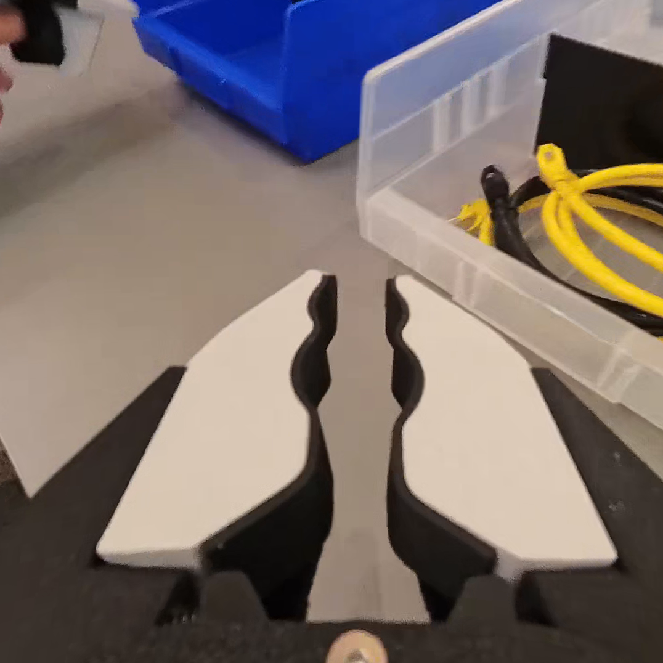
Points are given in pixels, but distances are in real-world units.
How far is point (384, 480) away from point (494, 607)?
Approximately 5.9 inches
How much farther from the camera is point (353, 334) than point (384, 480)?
Approximately 1.9 inches
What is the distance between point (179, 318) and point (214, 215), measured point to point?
Approximately 3.3 inches
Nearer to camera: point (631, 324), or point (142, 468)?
Point (142, 468)
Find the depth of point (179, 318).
Approximately 10.6 inches
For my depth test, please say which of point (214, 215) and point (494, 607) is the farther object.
Point (214, 215)
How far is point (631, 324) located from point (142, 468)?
Approximately 7.4 inches
